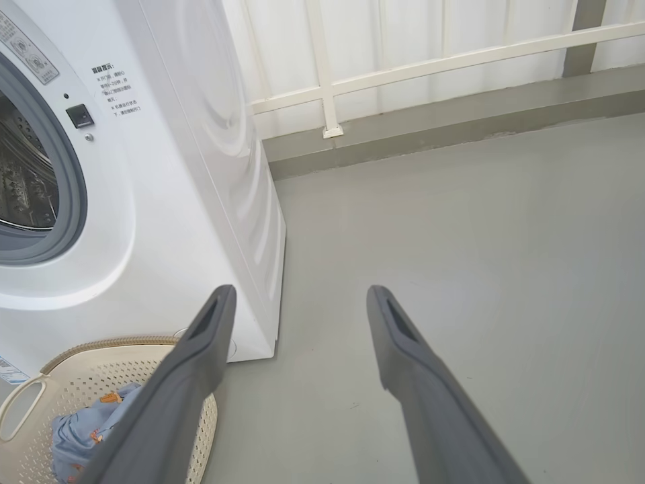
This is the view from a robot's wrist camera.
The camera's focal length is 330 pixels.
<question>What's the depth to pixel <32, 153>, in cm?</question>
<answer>I'd estimate 52.5 cm.</answer>
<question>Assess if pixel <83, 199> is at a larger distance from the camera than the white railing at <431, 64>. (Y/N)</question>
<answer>N</answer>
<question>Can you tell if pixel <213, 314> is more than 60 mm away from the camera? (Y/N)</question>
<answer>Y</answer>
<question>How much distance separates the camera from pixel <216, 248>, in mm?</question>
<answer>Somewhere near 409 mm.</answer>
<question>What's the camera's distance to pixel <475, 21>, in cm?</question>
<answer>Roughly 102.4 cm from the viewpoint.</answer>
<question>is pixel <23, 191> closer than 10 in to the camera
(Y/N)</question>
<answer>N</answer>
